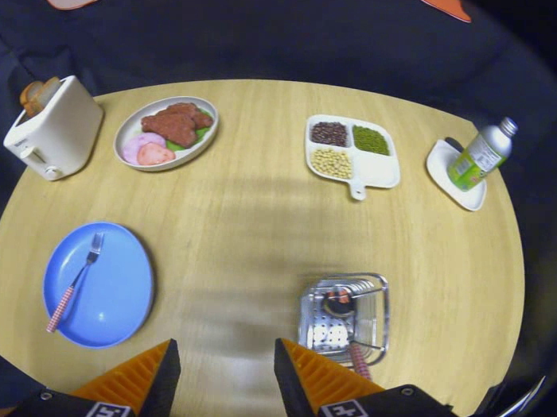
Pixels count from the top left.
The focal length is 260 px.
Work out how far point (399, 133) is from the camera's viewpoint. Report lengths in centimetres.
44.4 centimetres

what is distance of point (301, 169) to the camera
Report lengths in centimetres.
39.9 centimetres

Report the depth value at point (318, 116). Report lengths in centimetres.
43.8 centimetres

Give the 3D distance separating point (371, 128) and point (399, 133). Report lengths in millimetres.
66 millimetres

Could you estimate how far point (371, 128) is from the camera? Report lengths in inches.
16.9 inches

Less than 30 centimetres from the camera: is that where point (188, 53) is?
nope

